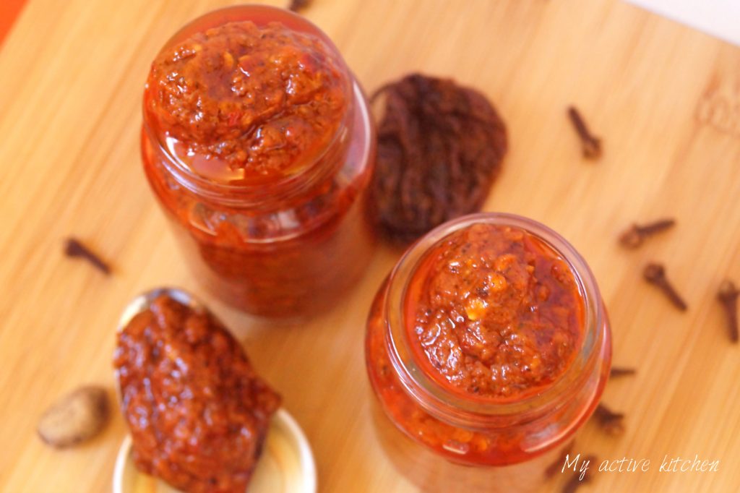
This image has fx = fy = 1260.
Q1. Which is nearer in depth, the jar neck seen at x=476, y=406 or the surface at x=105, y=301?
A1. jar neck seen at x=476, y=406

Q2. Does the dried chili pepper appear closer to the camera than the tall glass jar seen at x=252, y=203 in this picture?
A2. no

Q3. Depth of the whole clove seen at x=644, y=233 from the viewer in meters? Just the number.
A3. 0.398

Q4. Which of these is closer to the viewer: the surface at x=11, y=304 or the surface at x=212, y=104?
A4. surface at x=212, y=104

Q5. How far apart, point to point, are the jar neck seen at x=476, y=406 and the dried chili pepper seen at x=433, y=154 in meters? Just the number.
A5. 0.114

